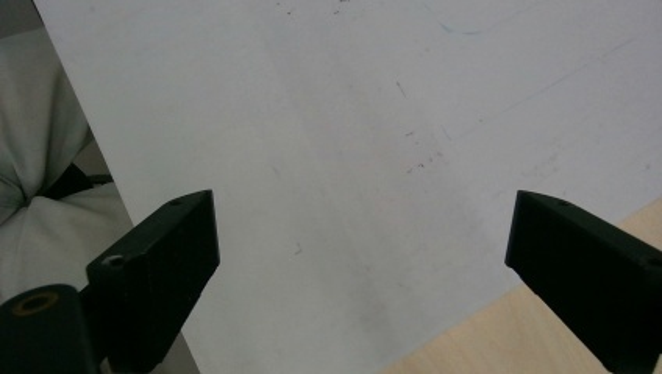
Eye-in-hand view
white sheet in frame: Yes
point column 228, row 296 range from camera (centimetres): 24.7
point column 24, row 98 depth value (centimetres): 39.9
